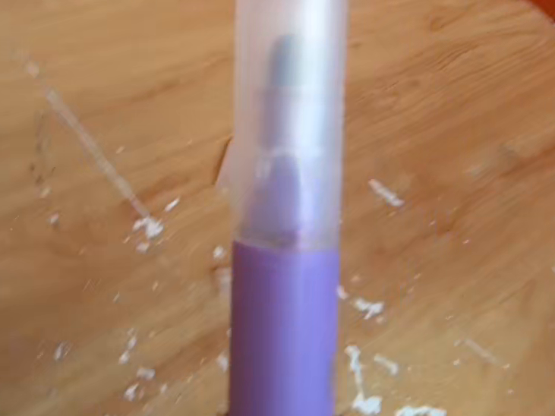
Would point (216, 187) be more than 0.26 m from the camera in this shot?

yes

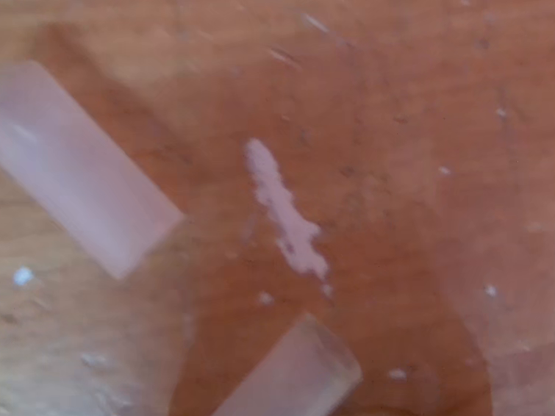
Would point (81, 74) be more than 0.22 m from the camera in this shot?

no

